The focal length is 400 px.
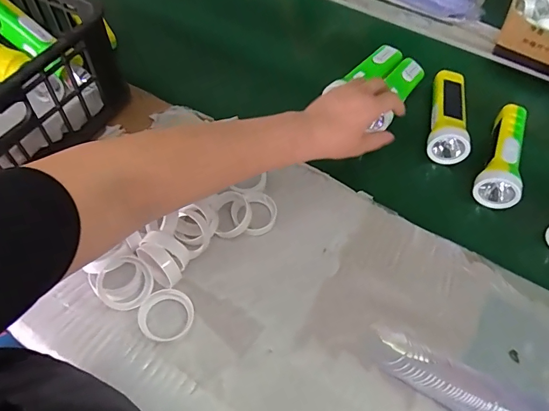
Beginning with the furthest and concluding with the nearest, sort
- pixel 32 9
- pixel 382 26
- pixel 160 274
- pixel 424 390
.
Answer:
1. pixel 382 26
2. pixel 32 9
3. pixel 160 274
4. pixel 424 390

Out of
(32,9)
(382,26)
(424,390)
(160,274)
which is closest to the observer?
(424,390)

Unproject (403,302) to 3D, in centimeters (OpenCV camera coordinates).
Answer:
(13.6, 10.2, 42.2)

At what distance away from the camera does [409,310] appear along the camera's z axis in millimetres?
417

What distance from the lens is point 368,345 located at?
1.320 ft

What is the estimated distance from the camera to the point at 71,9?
464 millimetres

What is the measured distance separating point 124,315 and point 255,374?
141mm

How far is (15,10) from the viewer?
1.577ft

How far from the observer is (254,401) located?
1.210ft

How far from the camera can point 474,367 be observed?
0.389 m

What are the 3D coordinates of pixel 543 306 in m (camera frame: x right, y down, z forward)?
(0.286, 0.107, 0.425)

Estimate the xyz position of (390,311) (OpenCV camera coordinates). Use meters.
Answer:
(0.122, 0.111, 0.418)

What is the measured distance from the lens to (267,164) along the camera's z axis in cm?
39.2

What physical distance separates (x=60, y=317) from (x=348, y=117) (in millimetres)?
351

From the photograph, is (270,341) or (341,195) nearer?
(270,341)

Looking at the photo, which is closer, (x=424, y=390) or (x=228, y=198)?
(x=424, y=390)

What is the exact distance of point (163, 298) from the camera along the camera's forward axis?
16.12 inches

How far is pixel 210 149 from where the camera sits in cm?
35.3

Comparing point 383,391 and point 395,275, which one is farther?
point 395,275

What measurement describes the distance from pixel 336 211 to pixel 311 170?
0.067 meters

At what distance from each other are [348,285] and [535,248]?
0.249 metres

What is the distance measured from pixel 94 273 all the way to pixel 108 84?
25.7 centimetres

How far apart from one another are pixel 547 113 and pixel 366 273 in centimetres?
45.2
